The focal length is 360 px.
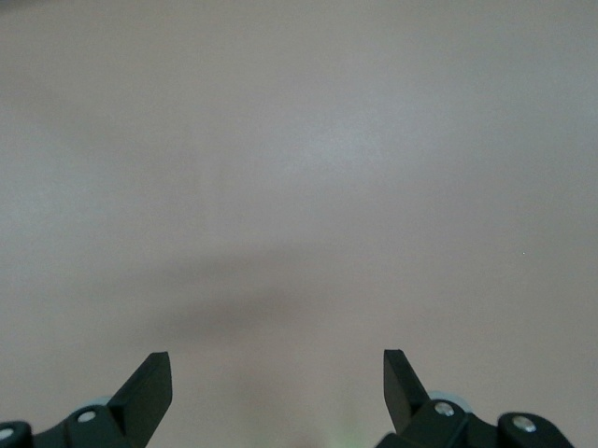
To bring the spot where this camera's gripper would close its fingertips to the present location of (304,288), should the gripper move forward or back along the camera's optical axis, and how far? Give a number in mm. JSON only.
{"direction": "forward", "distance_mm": 509}

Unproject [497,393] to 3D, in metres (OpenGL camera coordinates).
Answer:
(0.381, -0.326, -0.695)

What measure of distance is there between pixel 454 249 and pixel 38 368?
817 millimetres

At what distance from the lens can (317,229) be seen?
660mm

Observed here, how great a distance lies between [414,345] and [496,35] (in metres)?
0.576

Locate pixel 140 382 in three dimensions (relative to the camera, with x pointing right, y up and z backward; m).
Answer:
(-0.057, -0.056, -0.127)

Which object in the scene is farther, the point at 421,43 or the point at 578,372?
the point at 578,372

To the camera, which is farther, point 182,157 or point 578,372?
point 578,372

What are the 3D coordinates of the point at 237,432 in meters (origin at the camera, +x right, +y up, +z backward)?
(-0.124, -0.406, -0.703)

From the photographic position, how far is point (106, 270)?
66.7cm

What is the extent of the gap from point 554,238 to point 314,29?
576 mm

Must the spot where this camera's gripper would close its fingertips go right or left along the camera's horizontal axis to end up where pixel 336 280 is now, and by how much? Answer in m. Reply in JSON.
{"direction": "right", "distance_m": 0.077}

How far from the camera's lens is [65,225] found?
658 mm

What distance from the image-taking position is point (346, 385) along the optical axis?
69.3 cm

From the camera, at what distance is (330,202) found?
25.78 inches

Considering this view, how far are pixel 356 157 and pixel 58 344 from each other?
66.0 centimetres

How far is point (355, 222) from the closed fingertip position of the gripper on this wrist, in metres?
0.511

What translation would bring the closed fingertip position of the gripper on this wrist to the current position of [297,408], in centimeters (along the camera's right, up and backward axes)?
(0.4, -29.6, -53.5)

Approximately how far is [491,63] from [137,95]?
2.050 feet

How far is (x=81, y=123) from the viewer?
0.640 m

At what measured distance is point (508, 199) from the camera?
654mm

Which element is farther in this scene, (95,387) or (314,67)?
(95,387)

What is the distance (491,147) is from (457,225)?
0.495 ft

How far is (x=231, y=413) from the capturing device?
2.291 feet

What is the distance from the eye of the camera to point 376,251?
26.16 inches
